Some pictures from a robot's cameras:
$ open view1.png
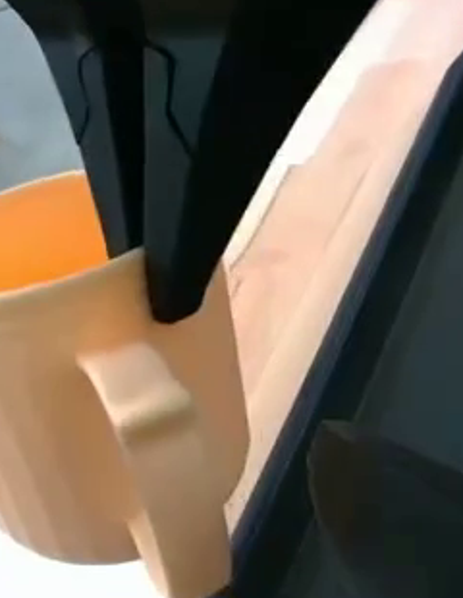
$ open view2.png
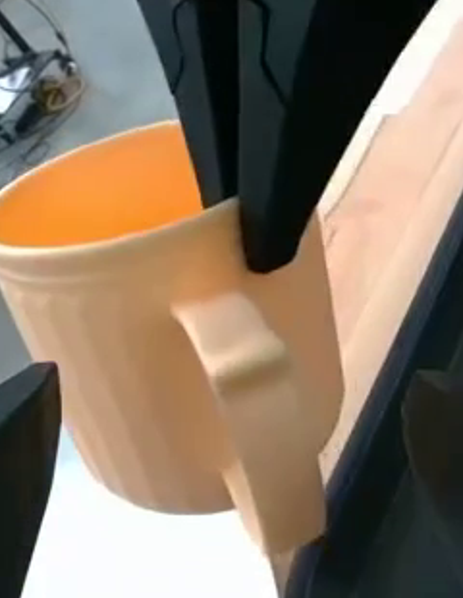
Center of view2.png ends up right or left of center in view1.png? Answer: Left
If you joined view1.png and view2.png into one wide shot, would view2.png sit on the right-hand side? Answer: No
